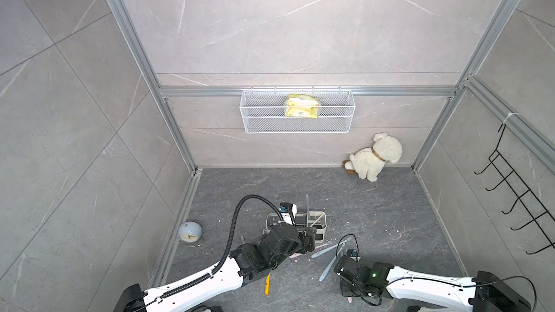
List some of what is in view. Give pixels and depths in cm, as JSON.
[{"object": "yellow packet in basket", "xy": [299, 104], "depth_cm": 89.1}, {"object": "white plush dog toy", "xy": [368, 162], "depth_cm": 111.3}]
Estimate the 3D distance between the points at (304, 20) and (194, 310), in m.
0.915
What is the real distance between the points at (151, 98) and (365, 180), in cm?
100.3
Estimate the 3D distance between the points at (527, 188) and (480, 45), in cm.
51.4
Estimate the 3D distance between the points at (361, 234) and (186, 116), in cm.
92.1
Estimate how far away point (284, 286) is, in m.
0.852
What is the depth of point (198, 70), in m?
0.887
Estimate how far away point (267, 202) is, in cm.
63.1
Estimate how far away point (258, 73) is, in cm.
89.3
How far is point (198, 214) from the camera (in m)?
1.051
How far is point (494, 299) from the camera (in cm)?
47.3
